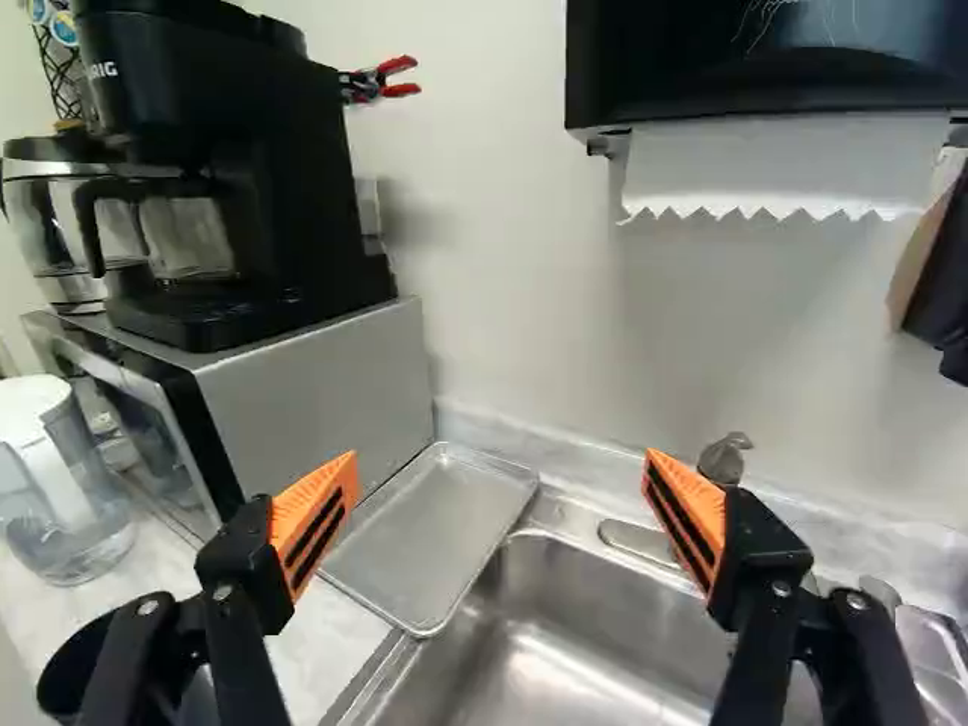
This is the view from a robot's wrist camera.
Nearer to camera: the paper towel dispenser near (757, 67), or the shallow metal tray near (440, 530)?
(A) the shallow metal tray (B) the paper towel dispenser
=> B
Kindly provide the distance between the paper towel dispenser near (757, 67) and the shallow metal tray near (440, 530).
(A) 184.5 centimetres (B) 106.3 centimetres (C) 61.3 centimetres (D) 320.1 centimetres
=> C
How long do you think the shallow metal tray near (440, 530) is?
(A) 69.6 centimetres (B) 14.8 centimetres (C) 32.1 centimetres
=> C
